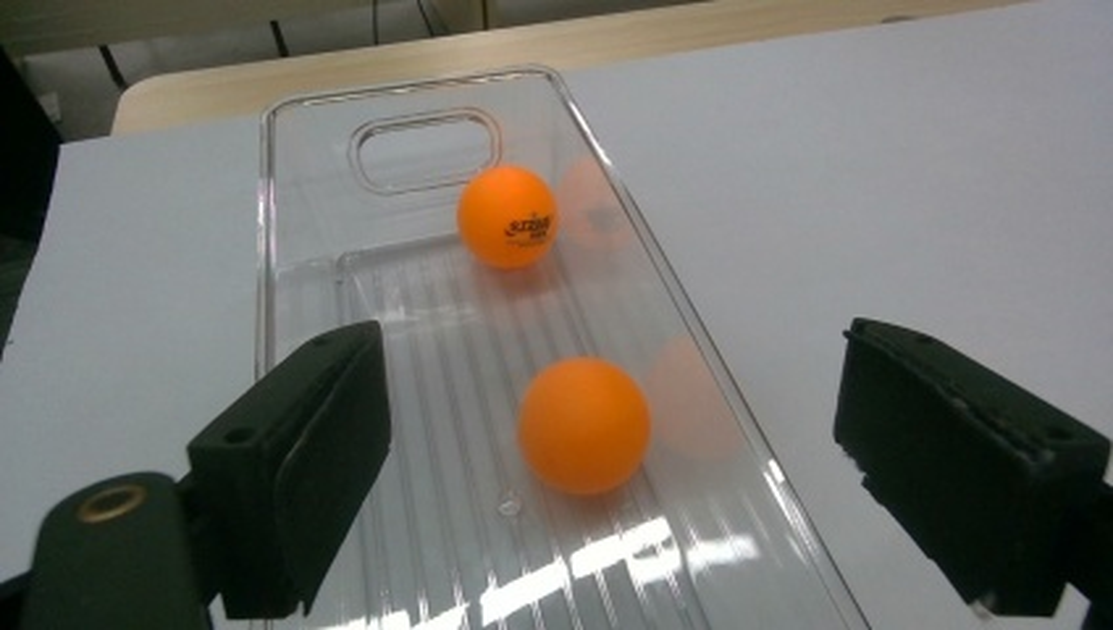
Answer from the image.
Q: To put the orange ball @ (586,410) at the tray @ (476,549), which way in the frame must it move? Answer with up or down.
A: down
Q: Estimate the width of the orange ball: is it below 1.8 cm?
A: no
